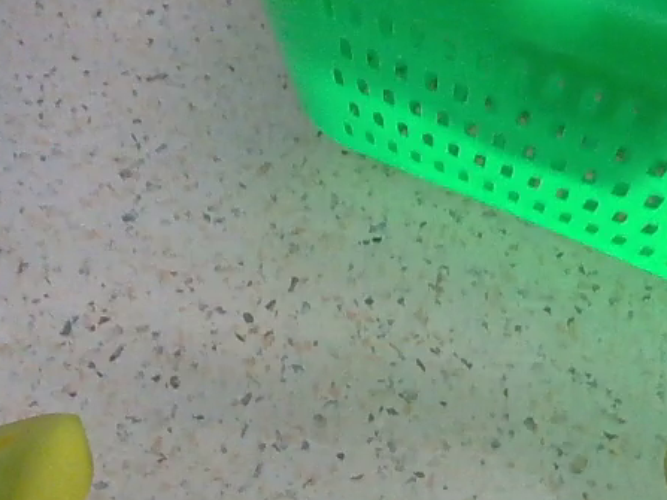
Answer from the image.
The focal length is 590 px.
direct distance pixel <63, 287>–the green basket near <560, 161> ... 136mm
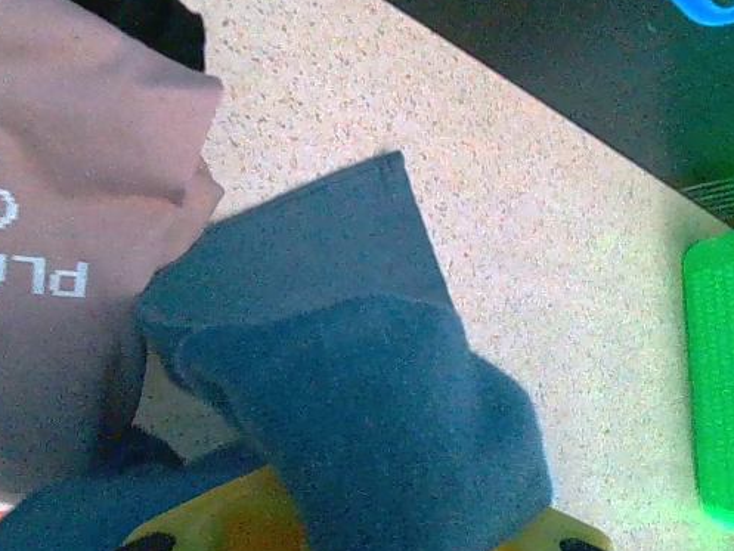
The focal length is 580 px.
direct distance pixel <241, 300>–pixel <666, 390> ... 498mm
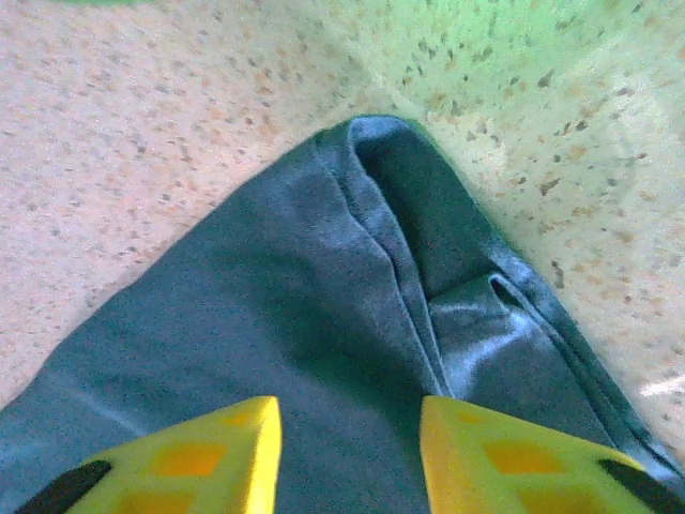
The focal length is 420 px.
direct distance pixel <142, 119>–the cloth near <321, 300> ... 97mm
